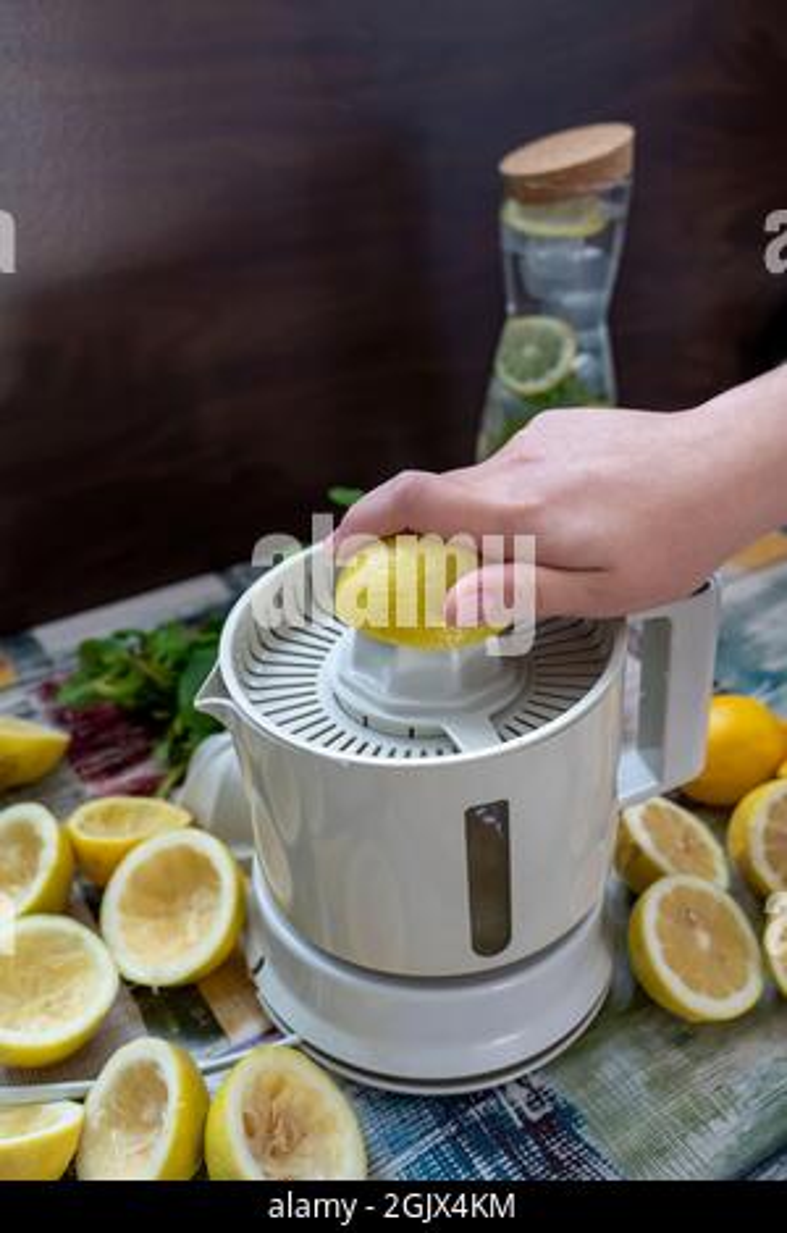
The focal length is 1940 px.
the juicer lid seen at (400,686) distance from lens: 76.6 cm
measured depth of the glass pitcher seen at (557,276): 110.9 cm
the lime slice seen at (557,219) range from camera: 106.3 cm
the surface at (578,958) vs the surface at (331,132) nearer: the surface at (578,958)
